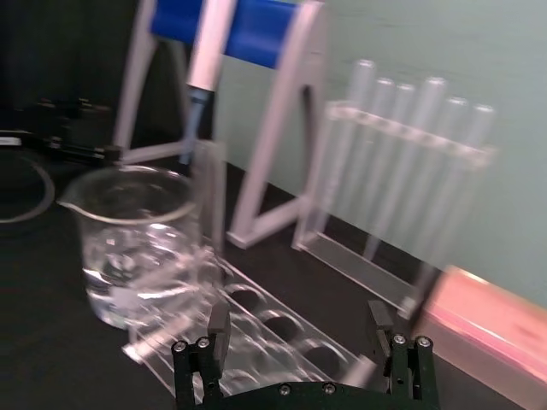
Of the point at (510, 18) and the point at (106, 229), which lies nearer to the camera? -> the point at (106, 229)
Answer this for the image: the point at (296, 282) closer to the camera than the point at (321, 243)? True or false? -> true
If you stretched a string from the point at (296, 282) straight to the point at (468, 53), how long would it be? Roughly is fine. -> 532 millimetres
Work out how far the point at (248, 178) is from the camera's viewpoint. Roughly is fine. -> 396 millimetres
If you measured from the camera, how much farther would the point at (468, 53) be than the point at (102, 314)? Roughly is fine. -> 318 millimetres
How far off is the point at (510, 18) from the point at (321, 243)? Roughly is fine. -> 497 millimetres
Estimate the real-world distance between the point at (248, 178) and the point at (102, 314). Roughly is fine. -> 204 millimetres
